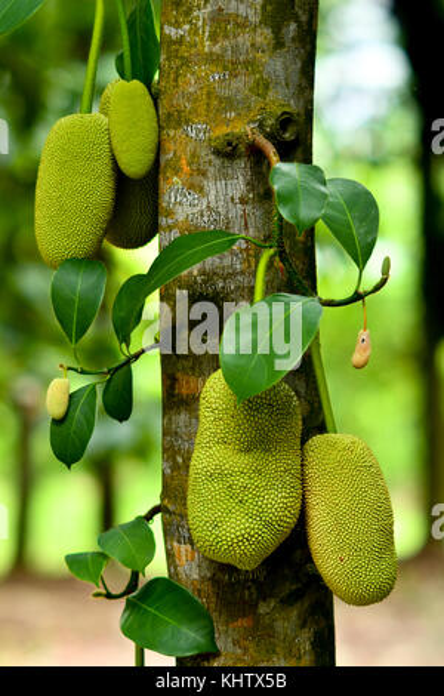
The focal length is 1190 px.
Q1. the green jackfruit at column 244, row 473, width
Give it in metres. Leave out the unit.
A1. 0.12

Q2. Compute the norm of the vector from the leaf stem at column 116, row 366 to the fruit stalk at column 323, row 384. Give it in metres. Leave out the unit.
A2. 0.30

